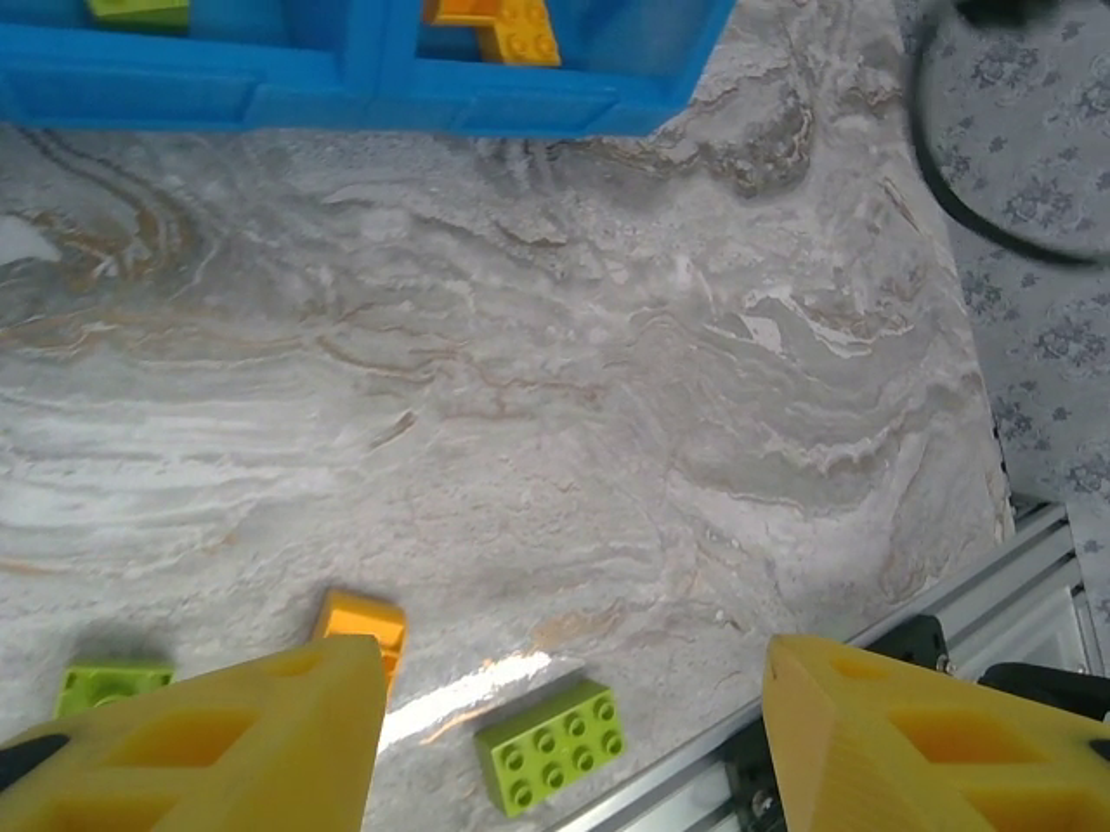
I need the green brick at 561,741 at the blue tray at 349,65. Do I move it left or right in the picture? left
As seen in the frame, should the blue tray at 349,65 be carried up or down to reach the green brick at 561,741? down
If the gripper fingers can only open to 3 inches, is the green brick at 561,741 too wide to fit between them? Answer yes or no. No.
